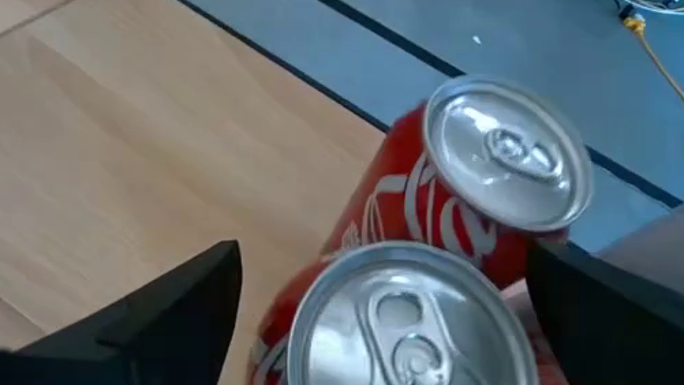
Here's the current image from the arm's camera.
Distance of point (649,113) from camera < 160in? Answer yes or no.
yes
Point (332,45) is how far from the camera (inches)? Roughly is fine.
Looks like 68in.
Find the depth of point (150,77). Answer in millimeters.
Somewhere near 262mm.
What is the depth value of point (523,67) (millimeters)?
Point (523,67) sits about 1968mm away.
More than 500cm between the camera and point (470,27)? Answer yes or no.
no
